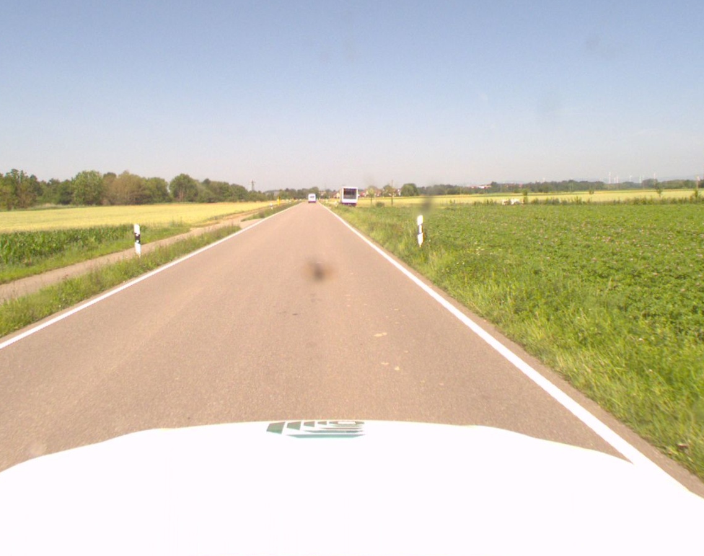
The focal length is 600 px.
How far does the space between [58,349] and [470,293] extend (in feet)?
17.7

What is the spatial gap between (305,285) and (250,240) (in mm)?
12283

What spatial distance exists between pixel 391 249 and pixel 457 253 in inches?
211

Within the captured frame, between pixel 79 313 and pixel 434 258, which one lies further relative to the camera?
pixel 434 258

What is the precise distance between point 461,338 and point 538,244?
41.0ft

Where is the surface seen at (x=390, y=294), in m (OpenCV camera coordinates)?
(0.56, 0.22, 9.49)

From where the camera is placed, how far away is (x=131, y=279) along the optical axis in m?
12.4

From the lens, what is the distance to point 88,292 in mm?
10341

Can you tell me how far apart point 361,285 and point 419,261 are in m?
2.72

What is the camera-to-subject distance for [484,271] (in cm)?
936

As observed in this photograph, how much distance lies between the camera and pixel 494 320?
24.6ft

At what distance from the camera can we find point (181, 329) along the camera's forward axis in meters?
7.26

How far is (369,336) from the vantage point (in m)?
6.65

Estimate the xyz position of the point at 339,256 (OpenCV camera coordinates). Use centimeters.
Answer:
(-39, -59, 1551)

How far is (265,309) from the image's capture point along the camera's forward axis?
815 cm

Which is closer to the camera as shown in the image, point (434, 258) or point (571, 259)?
point (434, 258)

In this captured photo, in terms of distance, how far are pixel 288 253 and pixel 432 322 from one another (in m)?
9.15

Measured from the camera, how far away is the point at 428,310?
8.22m

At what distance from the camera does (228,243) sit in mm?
21726

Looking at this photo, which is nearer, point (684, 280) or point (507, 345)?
point (507, 345)

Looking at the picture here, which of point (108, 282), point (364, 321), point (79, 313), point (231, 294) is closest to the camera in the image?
point (364, 321)

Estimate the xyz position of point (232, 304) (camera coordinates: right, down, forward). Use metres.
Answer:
(-1.79, 0.35, 8.80)

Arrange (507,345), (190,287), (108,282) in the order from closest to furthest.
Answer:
(507,345), (190,287), (108,282)
